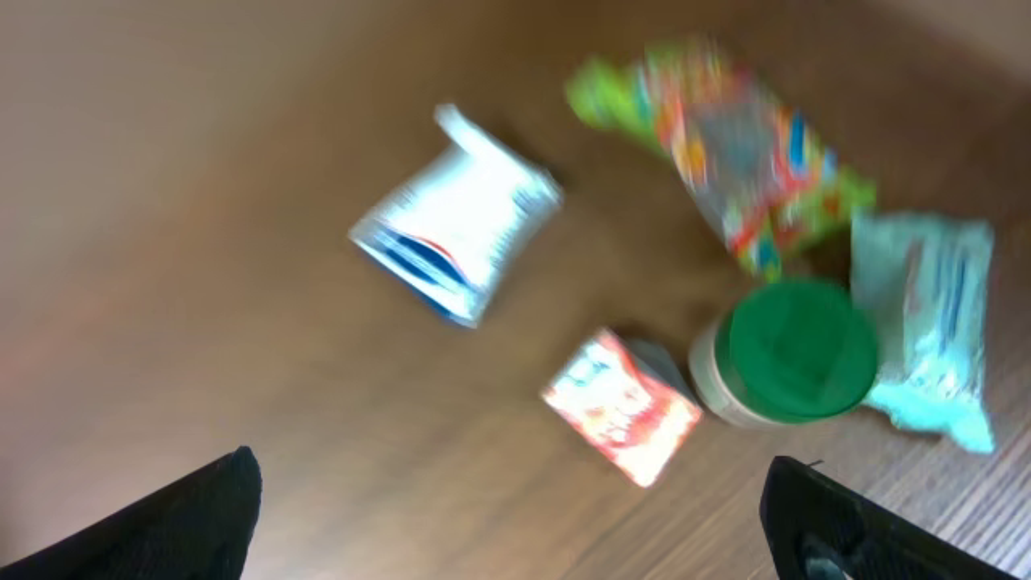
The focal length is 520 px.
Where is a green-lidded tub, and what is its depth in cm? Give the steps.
Position in the image: (782, 356)
Endpoints: (693, 375), (874, 333)
Size in pixels = sqrt((874 - 693)^2 + (375 - 333)^2) = 186 px
Real size: about 8.9 cm
Depth = focal length * real size / size in pixels = 520 * 8.9 / 186 = 24.9 cm
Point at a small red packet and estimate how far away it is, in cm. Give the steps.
Position in the image: (621, 403)
Endpoints: (575, 353), (678, 445)
Size in pixels = sqrt((678 - 575)^2 + (445 - 353)^2) = 138 px
Real size: about 7.6 cm
Depth = focal length * real size / size in pixels = 520 * 7.6 / 138 = 28.6 cm
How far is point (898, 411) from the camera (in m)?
0.281
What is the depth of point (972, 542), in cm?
27.9
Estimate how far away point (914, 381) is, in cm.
26.5
